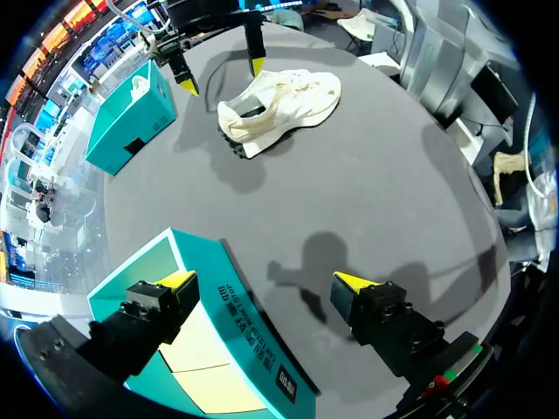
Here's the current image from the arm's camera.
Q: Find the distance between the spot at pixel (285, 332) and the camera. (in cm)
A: About 26.2 cm from the camera.
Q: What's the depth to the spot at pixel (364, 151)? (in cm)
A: About 32.3 cm.
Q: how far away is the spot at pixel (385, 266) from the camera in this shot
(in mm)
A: It's about 262 mm away.
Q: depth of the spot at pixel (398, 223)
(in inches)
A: 10.9 in or so.
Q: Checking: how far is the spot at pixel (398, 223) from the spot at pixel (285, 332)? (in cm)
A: Roughly 27.4 cm.
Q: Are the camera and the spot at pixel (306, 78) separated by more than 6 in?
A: yes
